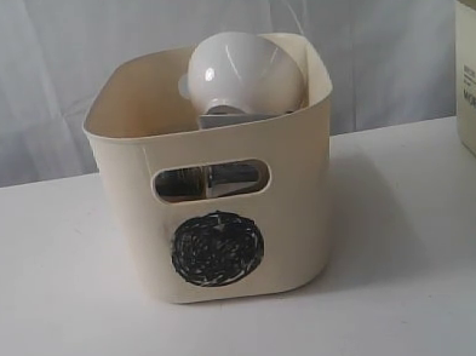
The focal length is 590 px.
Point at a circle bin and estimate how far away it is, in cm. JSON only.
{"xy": [253, 243], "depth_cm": 42.0}
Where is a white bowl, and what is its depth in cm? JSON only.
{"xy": [240, 72], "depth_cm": 50.7}
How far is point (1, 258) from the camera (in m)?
0.583
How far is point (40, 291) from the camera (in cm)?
51.7
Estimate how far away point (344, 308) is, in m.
0.428
